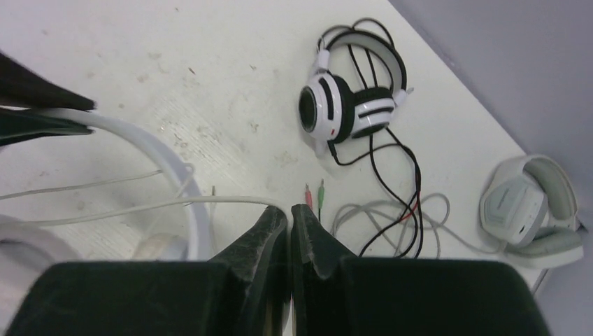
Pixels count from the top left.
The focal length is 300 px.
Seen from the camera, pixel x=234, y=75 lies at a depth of 47 centimeters.
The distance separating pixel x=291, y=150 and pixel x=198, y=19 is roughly 24 centimeters.
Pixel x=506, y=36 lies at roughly 47 centimeters from the camera.
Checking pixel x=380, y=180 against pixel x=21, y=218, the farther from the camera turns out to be pixel x=380, y=180.
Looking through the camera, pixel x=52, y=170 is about 39 centimeters away.
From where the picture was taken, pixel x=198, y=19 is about 46 centimeters away.
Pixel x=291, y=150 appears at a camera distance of 48 centimeters.
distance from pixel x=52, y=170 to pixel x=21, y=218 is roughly 7 centimeters
